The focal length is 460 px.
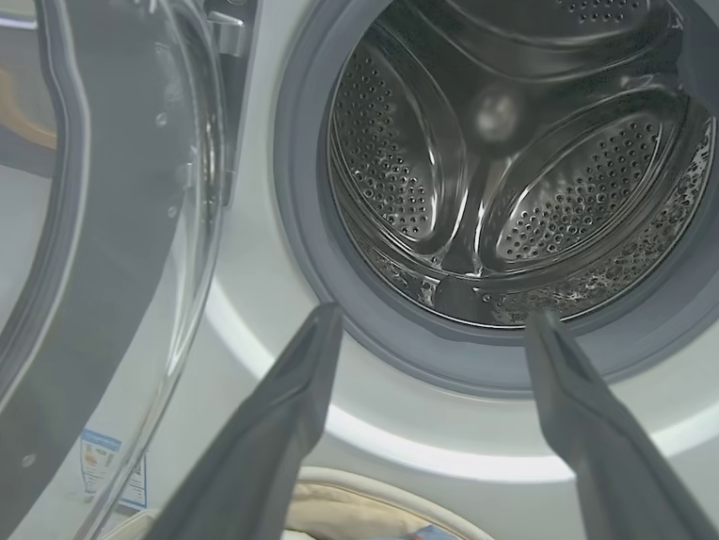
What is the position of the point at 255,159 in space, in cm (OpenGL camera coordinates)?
(-6.5, 7.0, -31.4)

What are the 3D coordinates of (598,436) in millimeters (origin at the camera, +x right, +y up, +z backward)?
(38, -27, -70)

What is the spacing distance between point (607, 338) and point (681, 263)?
8.1cm

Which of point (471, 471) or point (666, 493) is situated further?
point (471, 471)

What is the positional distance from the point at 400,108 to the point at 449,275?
25.7 centimetres

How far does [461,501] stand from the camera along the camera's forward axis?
0.408 metres

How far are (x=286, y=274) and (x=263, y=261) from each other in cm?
1.9

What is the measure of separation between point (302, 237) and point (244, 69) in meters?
0.113

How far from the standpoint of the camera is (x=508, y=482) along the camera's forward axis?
386mm

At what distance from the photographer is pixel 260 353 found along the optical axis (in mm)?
386

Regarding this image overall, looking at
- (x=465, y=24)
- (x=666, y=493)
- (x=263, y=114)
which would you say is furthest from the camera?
(x=465, y=24)

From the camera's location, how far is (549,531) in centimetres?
40.6

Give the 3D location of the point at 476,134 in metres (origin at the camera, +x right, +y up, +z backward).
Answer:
(0.160, 0.187, -0.626)

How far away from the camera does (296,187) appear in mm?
318

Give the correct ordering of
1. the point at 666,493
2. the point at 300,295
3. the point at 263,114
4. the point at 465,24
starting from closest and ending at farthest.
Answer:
the point at 666,493, the point at 263,114, the point at 300,295, the point at 465,24

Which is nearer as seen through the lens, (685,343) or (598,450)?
(598,450)

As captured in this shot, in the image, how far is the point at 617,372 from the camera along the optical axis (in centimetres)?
33.2

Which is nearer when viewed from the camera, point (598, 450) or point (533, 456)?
point (598, 450)

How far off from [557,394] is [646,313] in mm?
309

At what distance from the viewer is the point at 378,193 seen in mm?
656

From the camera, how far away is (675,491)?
58 millimetres

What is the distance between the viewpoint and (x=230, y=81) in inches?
10.86

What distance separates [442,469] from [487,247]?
1.241 ft
